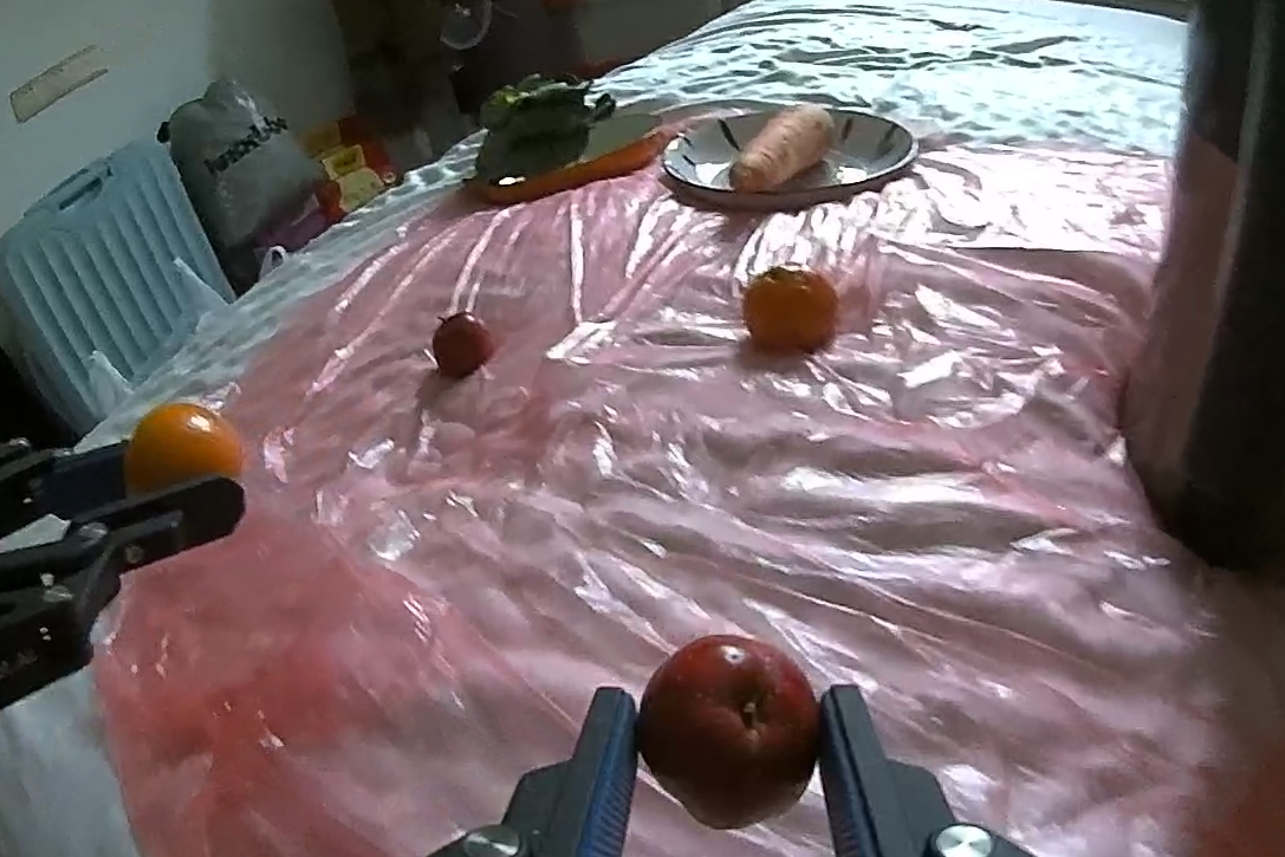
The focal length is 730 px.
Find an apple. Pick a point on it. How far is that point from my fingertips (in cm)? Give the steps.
Where the fingertips would meet: pixel (729, 718), depth: about 12.9 cm
Apple: pixel (728, 731), depth: about 10.8 cm
Ahead = object depth - fingertip depth = 10.8 - 12.9 = -2.1 cm
Right of the fingertips: about 0.0 cm
Down from the fingertips: about -0.4 cm
Straight-line distance = sqrt(ahead^2 + right^2 + down^2) = sqrt((-2.1)^2 + 0.0^2 + (-0.4)^2) = 2.1 cm
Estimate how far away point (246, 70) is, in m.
1.257
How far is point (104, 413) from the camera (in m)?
0.988
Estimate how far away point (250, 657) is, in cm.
23.0
